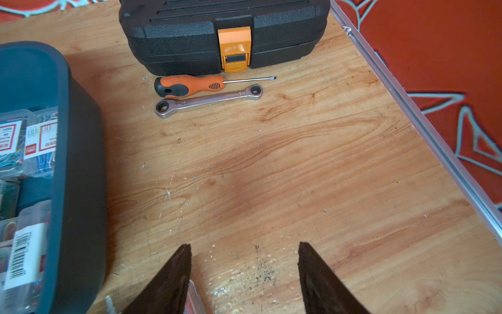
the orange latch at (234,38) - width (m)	0.04
